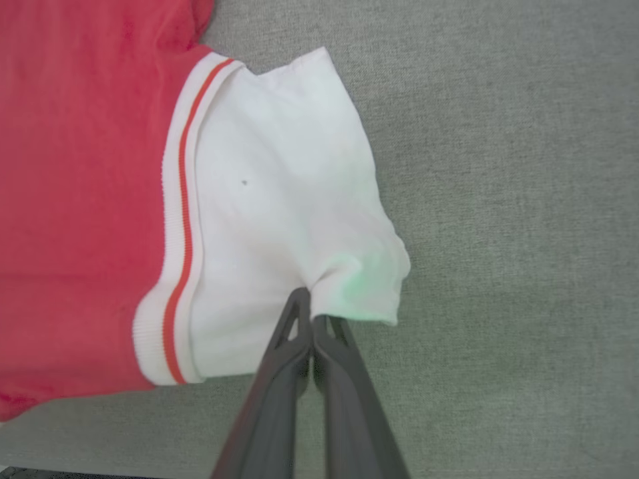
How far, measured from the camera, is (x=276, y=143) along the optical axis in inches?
5.92

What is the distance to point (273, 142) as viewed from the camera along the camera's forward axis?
15.0 centimetres

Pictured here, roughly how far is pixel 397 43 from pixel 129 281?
177mm

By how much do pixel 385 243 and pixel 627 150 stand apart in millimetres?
117

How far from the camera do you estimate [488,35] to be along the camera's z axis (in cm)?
15.6

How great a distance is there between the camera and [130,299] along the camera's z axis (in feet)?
0.491

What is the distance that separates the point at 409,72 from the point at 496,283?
0.106 metres

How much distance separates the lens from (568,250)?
0.144 metres

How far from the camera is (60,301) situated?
154 mm

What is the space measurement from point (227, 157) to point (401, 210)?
0.272 feet

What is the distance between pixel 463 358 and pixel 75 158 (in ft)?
0.732

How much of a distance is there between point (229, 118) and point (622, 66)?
18.2 cm

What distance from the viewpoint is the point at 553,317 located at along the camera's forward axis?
0.143 m

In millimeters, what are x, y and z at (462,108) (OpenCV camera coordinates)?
(66, -60, 153)

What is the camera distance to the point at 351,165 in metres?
0.148

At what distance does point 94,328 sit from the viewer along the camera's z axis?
146 millimetres

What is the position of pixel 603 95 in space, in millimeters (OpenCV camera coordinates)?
(127, -65, 147)

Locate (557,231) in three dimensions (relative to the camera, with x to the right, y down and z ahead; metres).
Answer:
(0.103, -0.004, 0.145)
